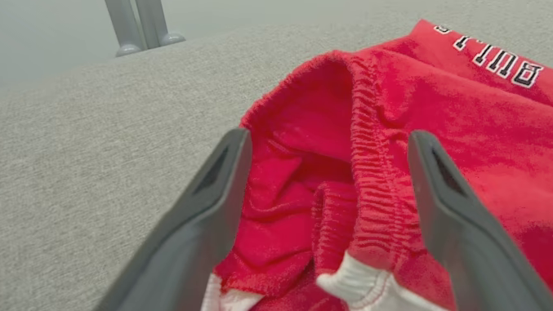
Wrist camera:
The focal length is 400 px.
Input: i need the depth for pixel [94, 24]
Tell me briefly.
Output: 59.7 cm from the camera.
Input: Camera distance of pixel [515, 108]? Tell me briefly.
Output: I'd say 15.5 cm.
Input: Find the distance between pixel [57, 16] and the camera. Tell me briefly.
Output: Maybe 56.8 cm.
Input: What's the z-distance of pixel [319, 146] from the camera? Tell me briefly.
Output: The depth is 16.7 cm.
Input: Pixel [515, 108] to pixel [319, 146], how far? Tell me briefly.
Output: Straight line: 8.3 cm.
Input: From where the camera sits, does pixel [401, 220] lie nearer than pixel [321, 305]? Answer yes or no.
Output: yes
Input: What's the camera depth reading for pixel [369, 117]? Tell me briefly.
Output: I'd estimate 14.5 cm.
